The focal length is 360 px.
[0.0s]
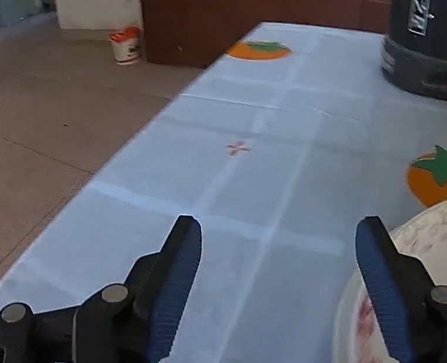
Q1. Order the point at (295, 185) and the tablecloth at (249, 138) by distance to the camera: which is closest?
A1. the point at (295, 185)

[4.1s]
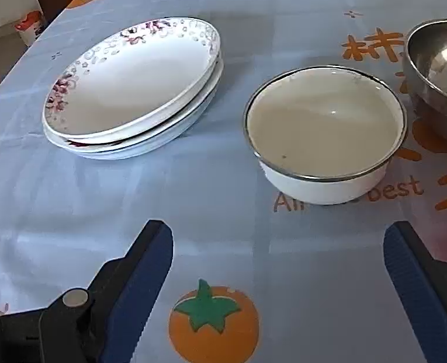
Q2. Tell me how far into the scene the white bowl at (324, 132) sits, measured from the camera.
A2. approximately 260 mm

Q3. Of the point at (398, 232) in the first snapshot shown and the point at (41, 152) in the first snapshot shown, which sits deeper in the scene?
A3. the point at (41, 152) in the first snapshot shown

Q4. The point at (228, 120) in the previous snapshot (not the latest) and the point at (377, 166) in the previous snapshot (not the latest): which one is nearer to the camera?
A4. the point at (377, 166) in the previous snapshot (not the latest)

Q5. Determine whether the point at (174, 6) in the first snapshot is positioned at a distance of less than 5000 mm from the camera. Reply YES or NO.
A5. YES

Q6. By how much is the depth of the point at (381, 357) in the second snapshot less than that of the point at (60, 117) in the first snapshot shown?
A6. 1960 mm

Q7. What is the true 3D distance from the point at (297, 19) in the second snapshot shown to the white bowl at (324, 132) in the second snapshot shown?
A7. approximately 210 mm

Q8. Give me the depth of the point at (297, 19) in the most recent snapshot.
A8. approximately 396 mm

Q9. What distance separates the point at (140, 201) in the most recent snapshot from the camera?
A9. approximately 269 mm

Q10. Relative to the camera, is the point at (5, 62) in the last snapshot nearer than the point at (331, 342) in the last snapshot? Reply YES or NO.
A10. NO

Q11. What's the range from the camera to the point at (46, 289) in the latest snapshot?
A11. approximately 236 mm

